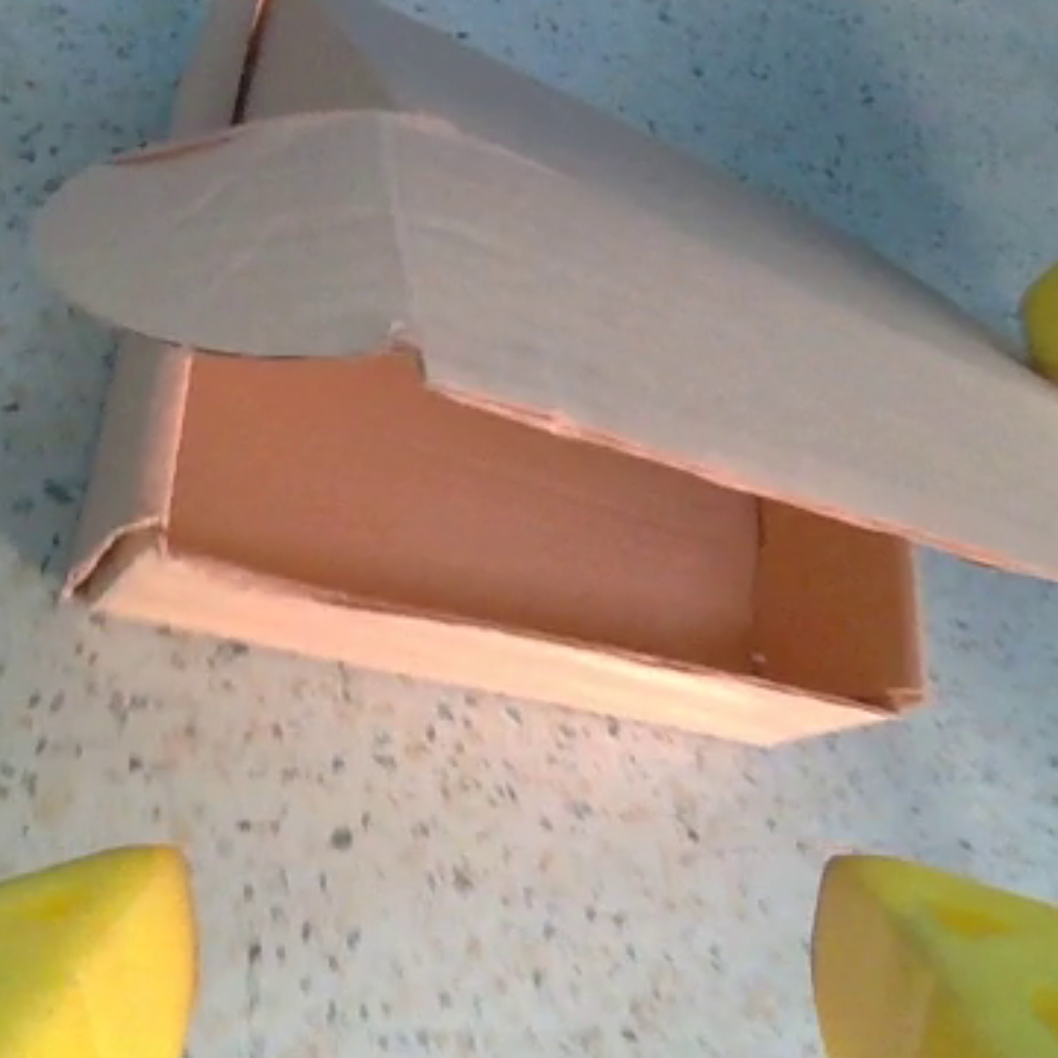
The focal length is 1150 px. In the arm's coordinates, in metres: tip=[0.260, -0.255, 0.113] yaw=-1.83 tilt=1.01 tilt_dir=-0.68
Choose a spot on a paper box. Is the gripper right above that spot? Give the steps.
Paper box: pixel (489, 650)
Where the gripper would land: (141, 946)
Offset right in the picture: about 0.043 m
Offset up in the picture: about 0.045 m
Picture right, in the arm's axes = (cos(yaw), sin(yaw)) = (cos(-1.83), sin(-1.83)) = (-0.256, -0.967)
Picture up, in the arm's axes = (-sin(yaw), cos(yaw)) = (0.967, -0.256)
Move = offset right * picture right + offset up * picture up = 0.043 * (-0.256, -0.967) + 0.045 * (0.967, -0.256) = (0.033, -0.053) m
Goal = tip + move = (0.260, -0.255) + (0.033, -0.053) = (0.293, -0.308) m
Length of the move = sqrt(0.033^2 + (-0.053)^2) = 0.062 m
Lined up (within 0.02 m)? 0.062 >= 0.02, so no
